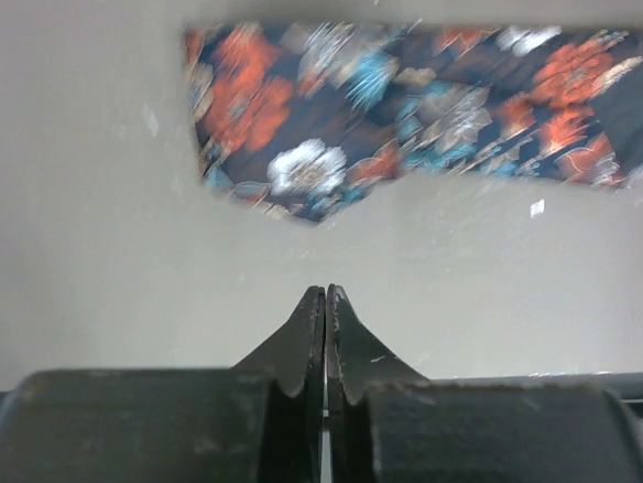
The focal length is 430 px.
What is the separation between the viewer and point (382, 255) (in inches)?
9.91

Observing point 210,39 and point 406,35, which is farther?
point 406,35

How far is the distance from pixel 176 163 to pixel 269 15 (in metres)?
0.087

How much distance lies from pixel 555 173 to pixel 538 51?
0.208 ft

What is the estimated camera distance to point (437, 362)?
11.09 inches

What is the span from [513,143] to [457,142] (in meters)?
0.029

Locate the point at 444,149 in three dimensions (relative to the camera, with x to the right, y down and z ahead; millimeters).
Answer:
(63, -47, 220)

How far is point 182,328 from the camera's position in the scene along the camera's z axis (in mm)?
263

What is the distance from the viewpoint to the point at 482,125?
0.214m

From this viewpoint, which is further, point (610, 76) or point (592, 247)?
point (592, 247)

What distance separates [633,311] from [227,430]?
32.2 centimetres

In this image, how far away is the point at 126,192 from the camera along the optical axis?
0.231 m

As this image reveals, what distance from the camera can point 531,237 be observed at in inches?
9.94

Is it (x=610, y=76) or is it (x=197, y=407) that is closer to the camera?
(x=197, y=407)

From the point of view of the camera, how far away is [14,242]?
0.779ft

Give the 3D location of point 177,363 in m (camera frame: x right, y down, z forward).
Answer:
(-0.091, 0.077, 0.272)

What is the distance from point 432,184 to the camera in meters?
0.238
